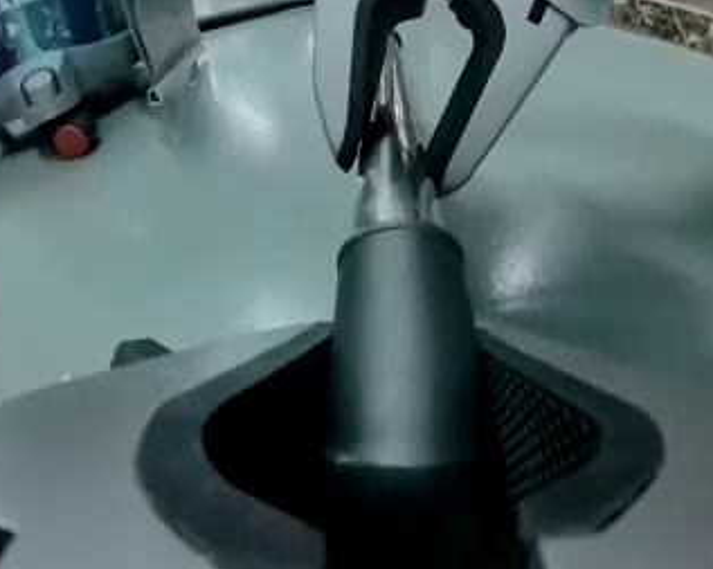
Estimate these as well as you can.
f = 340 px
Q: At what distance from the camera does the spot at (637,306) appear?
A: The camera is 17 cm from the spot at (637,306).
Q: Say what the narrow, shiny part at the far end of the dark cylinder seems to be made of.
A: It seems to be made of polished metal.
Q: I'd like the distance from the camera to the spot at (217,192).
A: Estimated at 27 cm.
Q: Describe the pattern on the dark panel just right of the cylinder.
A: A mesh-like grid of small light marks
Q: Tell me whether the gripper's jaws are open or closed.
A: The gripper's jaws are open, with a gap between them.
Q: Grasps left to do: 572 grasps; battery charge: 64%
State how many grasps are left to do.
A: There are 572 grasps left to do.
